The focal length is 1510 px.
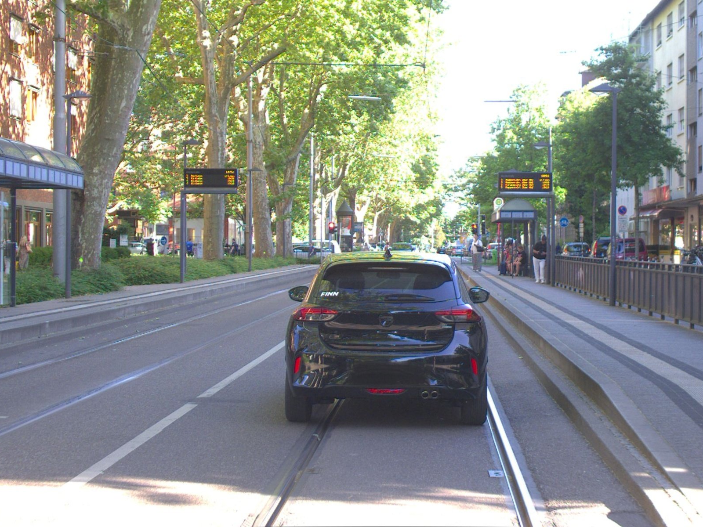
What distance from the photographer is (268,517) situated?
334 inches

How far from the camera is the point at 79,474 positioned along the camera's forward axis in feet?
32.0

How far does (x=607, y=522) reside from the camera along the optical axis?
324 inches

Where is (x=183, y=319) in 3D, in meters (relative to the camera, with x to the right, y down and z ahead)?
(-3.24, 1.08, 29.13)

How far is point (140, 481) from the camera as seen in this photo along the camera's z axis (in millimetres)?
9462

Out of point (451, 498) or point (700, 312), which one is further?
point (700, 312)

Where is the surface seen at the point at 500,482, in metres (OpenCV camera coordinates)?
(0.97, 1.41, 9.77)

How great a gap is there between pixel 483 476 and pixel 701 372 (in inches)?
195

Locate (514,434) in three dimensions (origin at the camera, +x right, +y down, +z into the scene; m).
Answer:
(1.30, 1.36, 12.00)

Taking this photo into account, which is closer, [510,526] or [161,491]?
[510,526]

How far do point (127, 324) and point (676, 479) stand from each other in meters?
18.0

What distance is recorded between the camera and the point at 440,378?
1173 cm

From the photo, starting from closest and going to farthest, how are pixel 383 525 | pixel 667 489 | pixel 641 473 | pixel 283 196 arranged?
pixel 383 525
pixel 667 489
pixel 641 473
pixel 283 196

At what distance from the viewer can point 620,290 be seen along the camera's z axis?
33365 millimetres

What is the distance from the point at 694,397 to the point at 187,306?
21082 millimetres

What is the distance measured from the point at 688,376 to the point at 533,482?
470 cm

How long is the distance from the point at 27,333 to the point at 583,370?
28.3ft

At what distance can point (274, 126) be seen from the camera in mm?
79543

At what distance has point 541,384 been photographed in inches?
630

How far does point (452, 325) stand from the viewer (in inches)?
462

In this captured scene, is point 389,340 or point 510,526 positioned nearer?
point 510,526

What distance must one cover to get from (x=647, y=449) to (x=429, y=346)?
210 centimetres

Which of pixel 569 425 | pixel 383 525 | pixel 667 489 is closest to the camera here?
pixel 383 525
